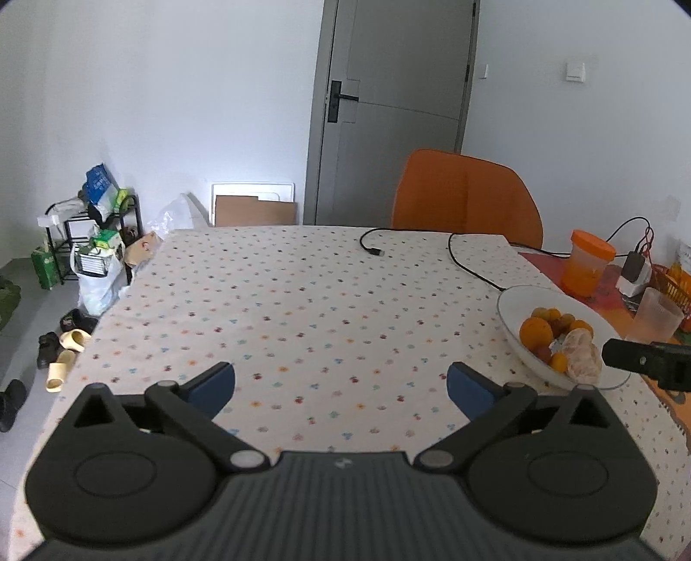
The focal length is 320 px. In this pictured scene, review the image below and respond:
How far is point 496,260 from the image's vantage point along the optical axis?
581 millimetres

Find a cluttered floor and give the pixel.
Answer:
(55,345)

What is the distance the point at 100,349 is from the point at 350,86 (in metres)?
1.663

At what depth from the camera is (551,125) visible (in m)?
1.001

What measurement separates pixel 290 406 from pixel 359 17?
1819 millimetres

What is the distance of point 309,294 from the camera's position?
405 millimetres

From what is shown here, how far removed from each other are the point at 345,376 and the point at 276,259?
0.247m

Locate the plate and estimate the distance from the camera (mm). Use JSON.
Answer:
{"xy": [514, 297], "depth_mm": 392}

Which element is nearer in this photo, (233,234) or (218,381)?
(218,381)

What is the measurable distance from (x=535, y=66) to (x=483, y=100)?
1.501 ft

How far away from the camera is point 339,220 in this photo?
1.843 meters

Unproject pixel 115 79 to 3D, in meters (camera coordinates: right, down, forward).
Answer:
(-1.272, -1.132, 1.181)

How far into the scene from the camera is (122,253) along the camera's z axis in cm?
136.4

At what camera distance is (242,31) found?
1.238 meters

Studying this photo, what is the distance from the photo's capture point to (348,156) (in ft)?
5.495

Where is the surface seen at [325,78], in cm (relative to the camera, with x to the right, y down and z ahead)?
(-10.2, -104.8, 143.9)

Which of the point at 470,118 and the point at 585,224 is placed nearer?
the point at 585,224

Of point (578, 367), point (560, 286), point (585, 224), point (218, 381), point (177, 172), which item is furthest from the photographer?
point (177, 172)

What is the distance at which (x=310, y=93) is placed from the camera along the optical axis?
148.4 cm
